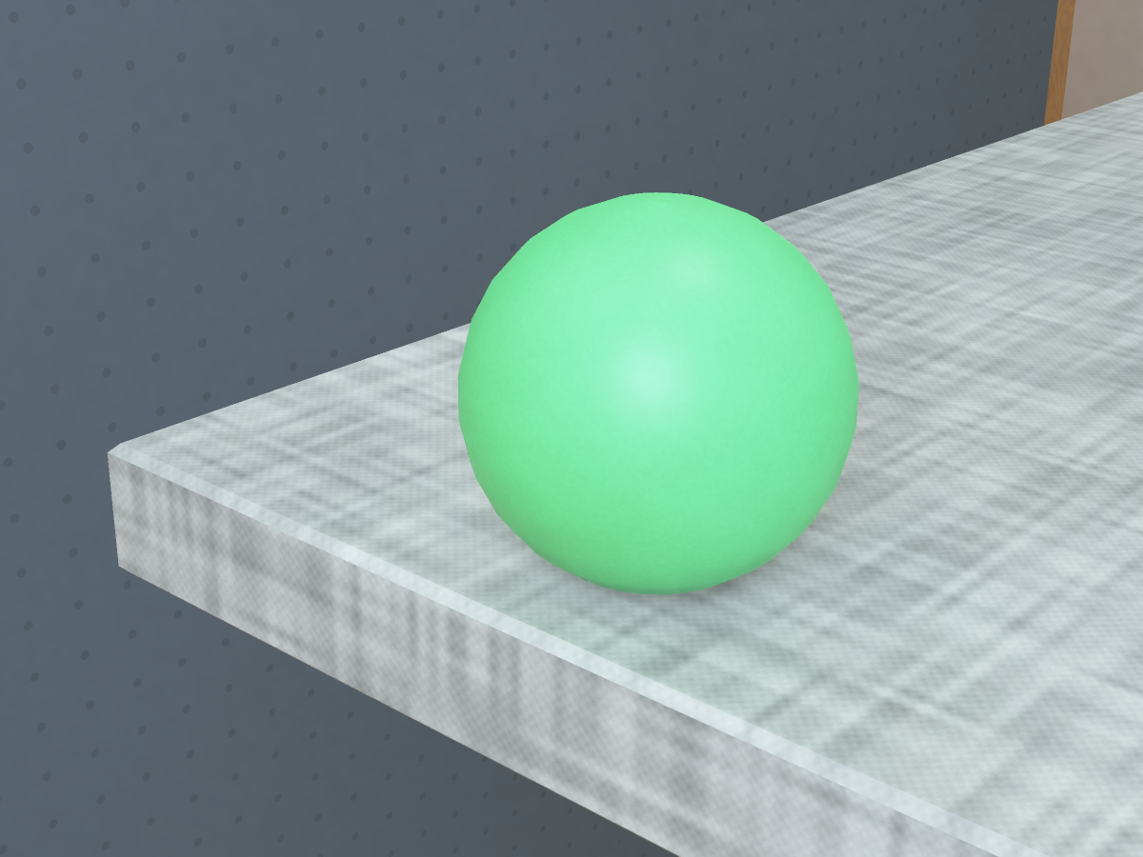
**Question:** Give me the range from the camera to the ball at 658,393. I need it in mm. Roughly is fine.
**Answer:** 259 mm.

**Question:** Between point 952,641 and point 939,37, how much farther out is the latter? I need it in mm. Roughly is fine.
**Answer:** 826 mm.

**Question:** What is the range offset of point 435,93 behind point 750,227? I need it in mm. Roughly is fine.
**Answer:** 508 mm.

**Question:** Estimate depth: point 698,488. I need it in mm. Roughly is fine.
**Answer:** 263 mm.

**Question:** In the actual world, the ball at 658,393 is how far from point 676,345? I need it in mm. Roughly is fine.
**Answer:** 8 mm.

